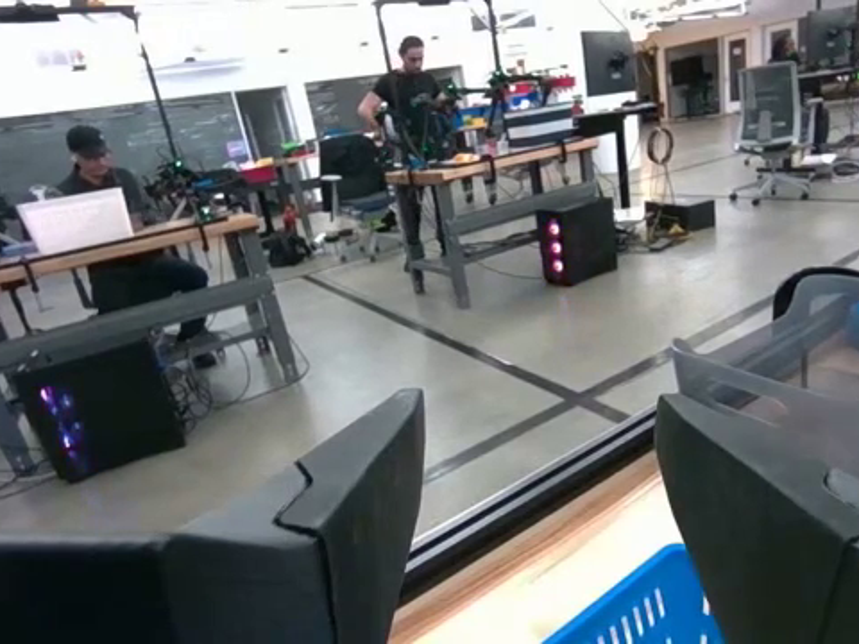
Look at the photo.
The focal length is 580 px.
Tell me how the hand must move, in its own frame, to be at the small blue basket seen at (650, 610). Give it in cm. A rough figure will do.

6 right, 14 down, 9 forward

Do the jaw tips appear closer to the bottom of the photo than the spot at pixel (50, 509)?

no

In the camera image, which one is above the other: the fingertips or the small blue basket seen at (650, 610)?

the fingertips

